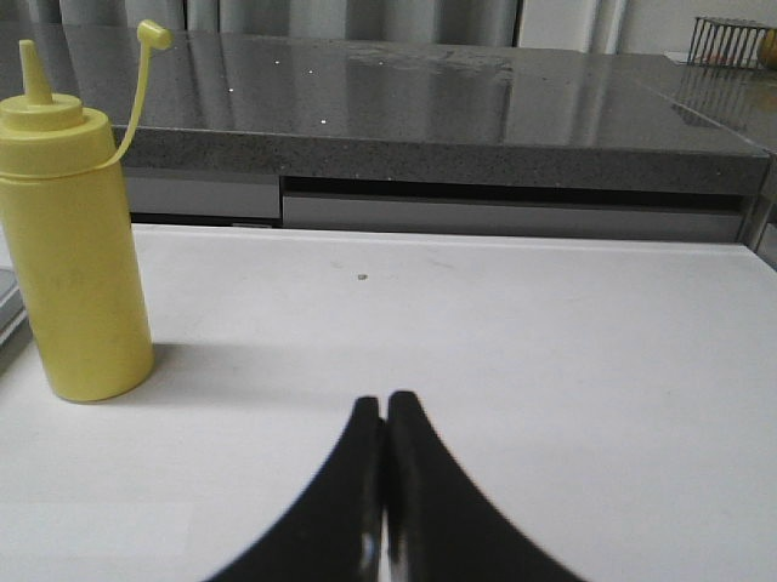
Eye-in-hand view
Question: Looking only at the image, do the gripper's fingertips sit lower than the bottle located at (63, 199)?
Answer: yes

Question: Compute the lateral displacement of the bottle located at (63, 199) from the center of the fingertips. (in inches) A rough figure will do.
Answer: left 6 inches

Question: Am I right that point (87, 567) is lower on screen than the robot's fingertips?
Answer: yes

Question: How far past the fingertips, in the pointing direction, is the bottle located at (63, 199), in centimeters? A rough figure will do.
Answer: ~19 centimeters

